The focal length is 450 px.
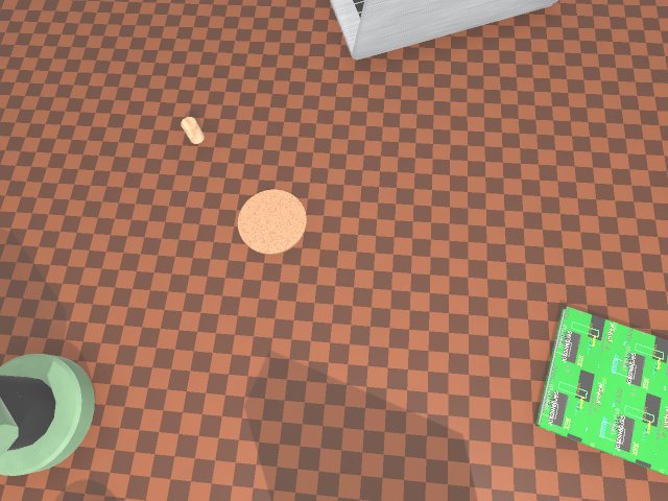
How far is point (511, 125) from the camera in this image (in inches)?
25.00

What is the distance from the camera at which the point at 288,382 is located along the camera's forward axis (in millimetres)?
538

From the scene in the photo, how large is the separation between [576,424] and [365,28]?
0.536 m

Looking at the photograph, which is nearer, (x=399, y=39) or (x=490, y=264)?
(x=490, y=264)

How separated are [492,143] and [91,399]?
1.995ft

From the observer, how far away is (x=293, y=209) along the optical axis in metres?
0.605

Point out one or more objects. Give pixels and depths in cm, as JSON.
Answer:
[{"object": "coaster", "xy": [271, 221], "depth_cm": 60.1}, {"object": "cylinder", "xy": [192, 129], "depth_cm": 61.8}]

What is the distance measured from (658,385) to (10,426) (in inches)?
25.89

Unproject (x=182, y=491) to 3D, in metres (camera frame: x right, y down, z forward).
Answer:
(-0.170, 0.270, 0.506)

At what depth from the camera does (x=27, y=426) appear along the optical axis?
0.467 metres

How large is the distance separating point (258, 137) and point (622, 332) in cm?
52.9

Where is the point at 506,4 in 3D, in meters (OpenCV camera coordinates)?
(0.246, -0.350, 0.642)

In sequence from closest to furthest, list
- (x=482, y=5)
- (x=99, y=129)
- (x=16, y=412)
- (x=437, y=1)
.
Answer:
(x=16, y=412) < (x=437, y=1) < (x=482, y=5) < (x=99, y=129)

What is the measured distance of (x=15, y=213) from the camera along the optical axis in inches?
24.67

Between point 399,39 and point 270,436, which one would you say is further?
point 399,39

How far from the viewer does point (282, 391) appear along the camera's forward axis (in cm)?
53.5

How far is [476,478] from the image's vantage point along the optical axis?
1.629ft

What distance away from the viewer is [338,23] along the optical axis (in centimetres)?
70.4
